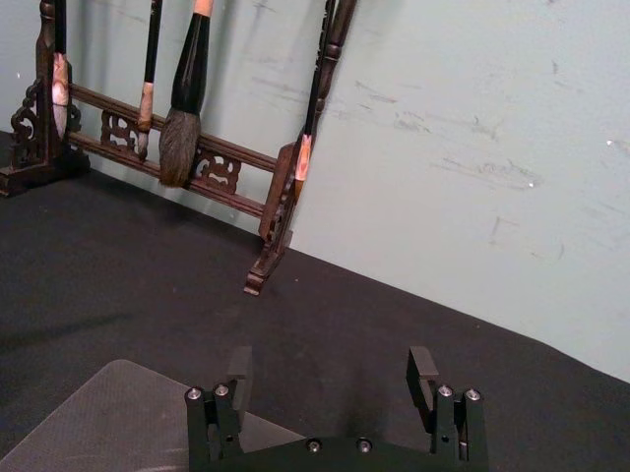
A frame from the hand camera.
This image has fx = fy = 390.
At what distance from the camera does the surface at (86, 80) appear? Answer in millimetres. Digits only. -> 410
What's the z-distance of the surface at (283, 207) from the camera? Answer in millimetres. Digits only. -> 325
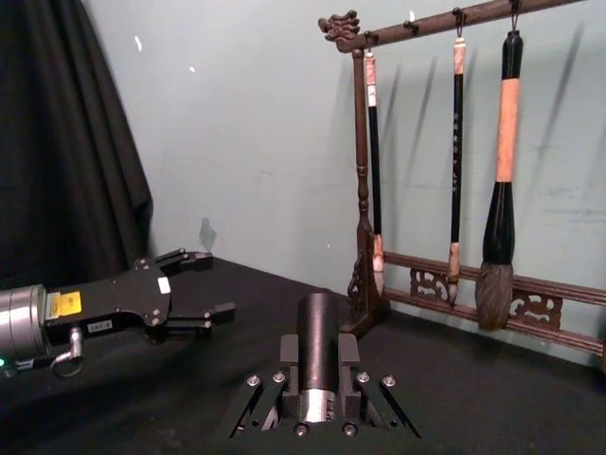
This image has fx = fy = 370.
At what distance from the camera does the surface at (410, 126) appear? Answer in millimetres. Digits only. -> 425
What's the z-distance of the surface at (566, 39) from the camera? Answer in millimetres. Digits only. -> 311
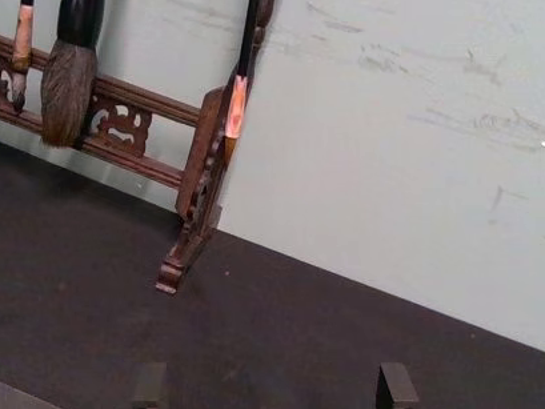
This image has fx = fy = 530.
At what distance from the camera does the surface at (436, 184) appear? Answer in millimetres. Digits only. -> 369
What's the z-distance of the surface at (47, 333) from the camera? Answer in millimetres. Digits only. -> 269
